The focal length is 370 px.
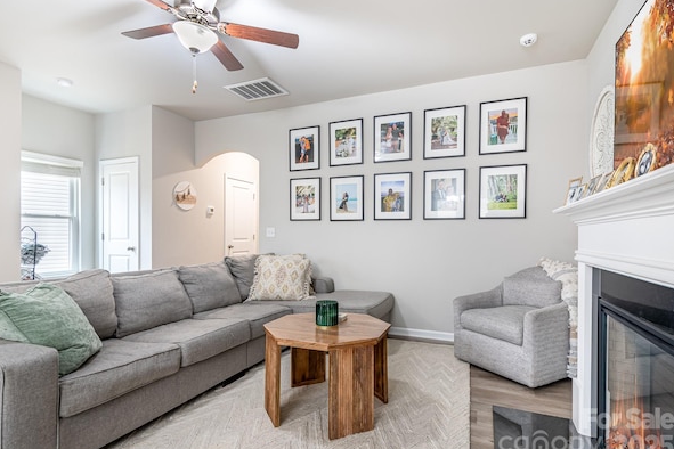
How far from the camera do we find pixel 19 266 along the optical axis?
3585mm

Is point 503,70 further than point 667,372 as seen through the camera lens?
Yes

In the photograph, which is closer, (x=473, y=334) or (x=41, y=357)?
(x=41, y=357)

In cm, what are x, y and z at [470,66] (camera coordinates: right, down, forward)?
(124, -147, 346)

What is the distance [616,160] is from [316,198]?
9.53ft

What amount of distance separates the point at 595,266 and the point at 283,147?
3604 millimetres

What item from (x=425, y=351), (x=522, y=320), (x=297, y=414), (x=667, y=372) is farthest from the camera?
(x=425, y=351)

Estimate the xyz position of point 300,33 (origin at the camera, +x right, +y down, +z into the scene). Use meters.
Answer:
(-0.28, -1.47, 2.86)

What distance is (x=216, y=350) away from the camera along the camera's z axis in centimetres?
245

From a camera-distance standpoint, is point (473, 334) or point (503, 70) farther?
point (503, 70)

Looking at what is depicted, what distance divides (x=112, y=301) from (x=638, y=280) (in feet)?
9.31

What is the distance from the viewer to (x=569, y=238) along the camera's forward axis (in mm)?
3360

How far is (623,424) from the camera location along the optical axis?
166cm

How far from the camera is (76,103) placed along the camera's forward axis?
4.47m

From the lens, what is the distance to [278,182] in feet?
15.3

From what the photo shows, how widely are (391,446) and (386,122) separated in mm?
3148

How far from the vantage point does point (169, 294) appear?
9.36ft

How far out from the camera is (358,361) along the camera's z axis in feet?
6.58

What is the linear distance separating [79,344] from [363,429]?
5.01 feet

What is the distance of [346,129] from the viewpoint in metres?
4.25

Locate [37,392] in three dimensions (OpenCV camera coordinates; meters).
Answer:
(-1.23, 0.69, 1.48)

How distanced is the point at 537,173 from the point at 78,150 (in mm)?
5411

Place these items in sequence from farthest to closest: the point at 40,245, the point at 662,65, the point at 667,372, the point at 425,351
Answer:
the point at 40,245 > the point at 425,351 > the point at 662,65 > the point at 667,372
